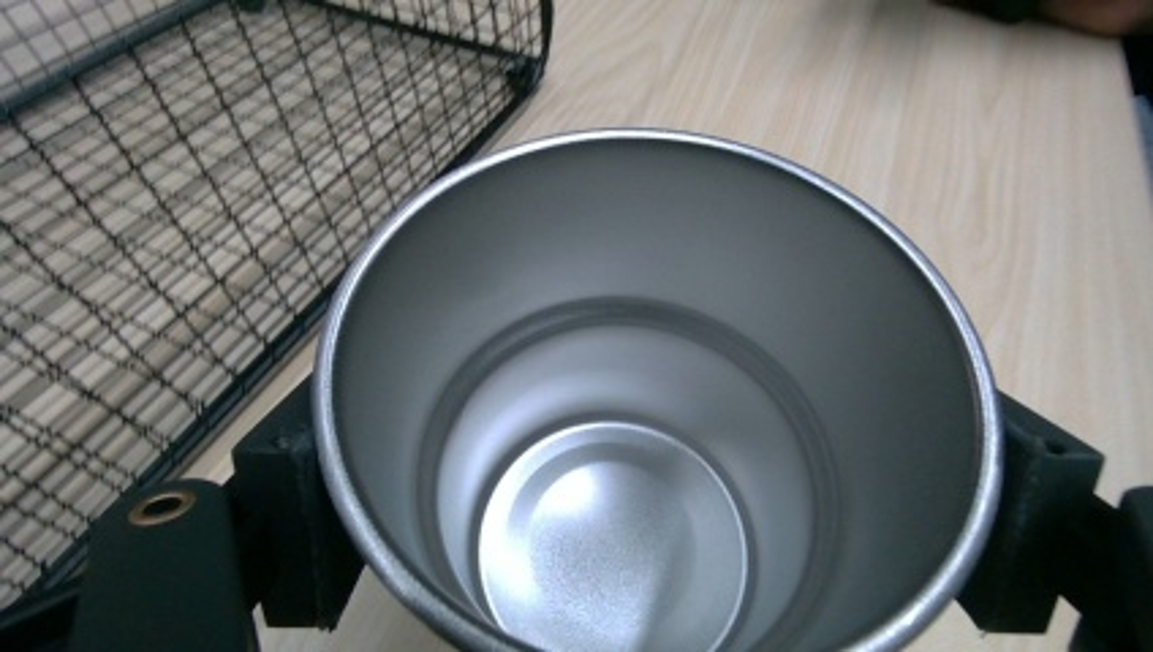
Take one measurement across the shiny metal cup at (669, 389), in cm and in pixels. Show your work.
Physical size ≈ 6.9 cm
Edge pixels: (316, 389), (993, 389)
Apparent size = 993 − 316 = 677 px
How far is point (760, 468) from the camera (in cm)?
10.1
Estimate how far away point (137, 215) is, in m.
0.238
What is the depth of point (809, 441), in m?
0.091
